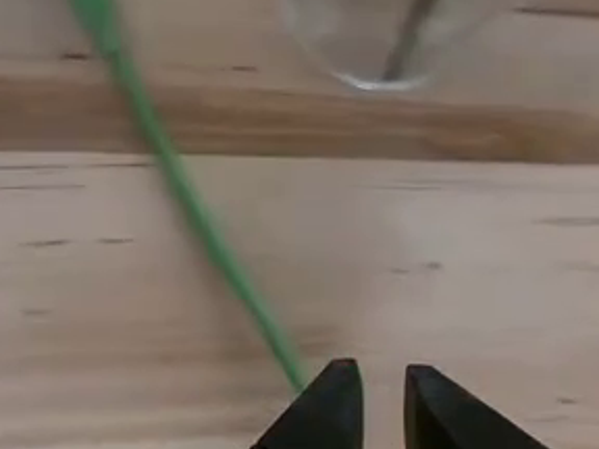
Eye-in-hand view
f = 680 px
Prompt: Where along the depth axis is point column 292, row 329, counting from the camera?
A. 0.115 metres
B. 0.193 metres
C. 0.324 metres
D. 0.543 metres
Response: B

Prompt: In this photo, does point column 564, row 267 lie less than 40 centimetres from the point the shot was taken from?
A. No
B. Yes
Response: B

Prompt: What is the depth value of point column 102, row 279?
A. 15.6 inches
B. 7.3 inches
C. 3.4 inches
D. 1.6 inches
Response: B

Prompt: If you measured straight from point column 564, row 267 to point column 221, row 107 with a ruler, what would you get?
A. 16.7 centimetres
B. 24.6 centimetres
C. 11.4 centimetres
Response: C

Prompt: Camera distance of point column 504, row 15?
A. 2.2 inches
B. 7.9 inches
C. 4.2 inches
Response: B

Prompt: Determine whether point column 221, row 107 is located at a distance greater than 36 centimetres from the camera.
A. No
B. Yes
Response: A

